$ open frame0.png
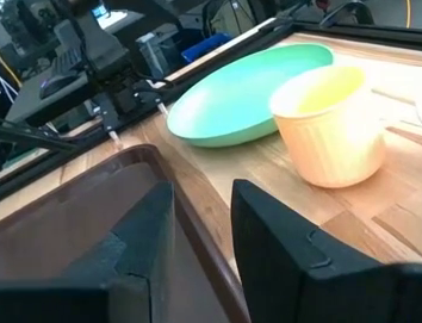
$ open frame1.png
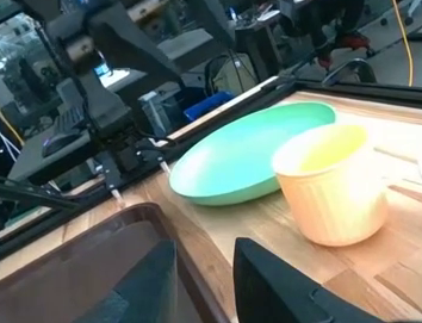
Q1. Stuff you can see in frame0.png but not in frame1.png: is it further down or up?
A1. down

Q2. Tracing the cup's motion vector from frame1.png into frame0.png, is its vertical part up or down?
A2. up

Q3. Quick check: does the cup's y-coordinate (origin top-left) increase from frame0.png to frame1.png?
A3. yes

